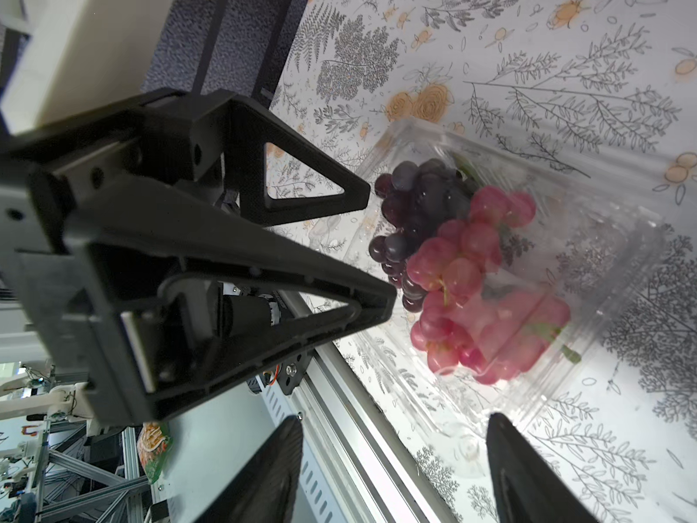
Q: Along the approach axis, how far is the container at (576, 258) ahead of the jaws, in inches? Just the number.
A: 4.2
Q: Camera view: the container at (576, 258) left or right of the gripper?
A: right
